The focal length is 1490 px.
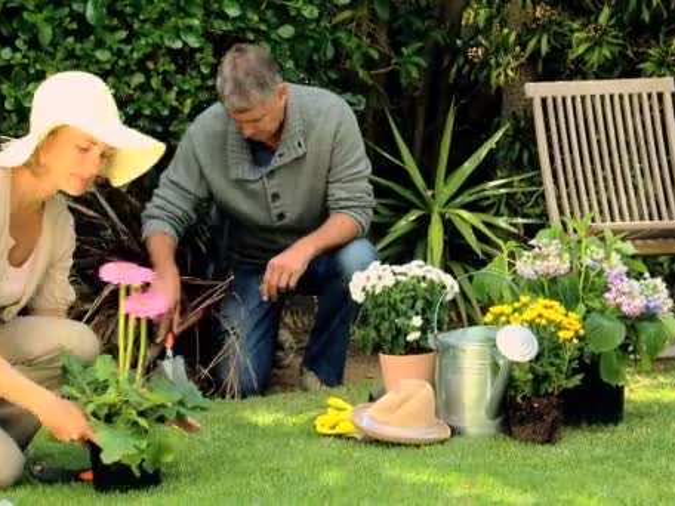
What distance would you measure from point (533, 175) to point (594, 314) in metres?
2.40

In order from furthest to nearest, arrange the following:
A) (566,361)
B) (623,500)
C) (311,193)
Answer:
1. (311,193)
2. (566,361)
3. (623,500)

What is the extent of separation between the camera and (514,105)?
6.81 meters

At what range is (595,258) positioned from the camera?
14.6 feet

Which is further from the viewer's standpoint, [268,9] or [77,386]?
[268,9]

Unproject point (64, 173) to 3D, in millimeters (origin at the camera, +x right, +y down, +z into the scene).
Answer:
(-653, -189, 3580)

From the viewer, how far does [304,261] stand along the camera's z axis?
481cm

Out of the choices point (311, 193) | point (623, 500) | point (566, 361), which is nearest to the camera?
point (623, 500)

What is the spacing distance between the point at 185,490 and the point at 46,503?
0.34 metres

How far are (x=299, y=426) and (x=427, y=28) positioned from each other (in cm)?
261

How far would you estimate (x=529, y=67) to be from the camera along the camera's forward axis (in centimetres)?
680

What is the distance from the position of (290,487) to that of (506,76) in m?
3.43

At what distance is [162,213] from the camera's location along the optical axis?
498 centimetres

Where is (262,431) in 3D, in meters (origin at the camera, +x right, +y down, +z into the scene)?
(-0.22, 0.52, 4.35)

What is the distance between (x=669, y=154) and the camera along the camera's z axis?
5.90 metres

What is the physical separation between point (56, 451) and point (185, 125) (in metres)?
1.61

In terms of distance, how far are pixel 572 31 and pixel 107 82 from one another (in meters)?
2.29

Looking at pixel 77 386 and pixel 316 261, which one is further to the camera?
pixel 316 261

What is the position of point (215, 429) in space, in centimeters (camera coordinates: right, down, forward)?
(-36, 52, 436)

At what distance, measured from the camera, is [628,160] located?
5847 mm

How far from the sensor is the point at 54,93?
354 centimetres

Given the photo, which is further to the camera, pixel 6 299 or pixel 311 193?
pixel 311 193

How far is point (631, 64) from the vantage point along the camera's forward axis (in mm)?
6638
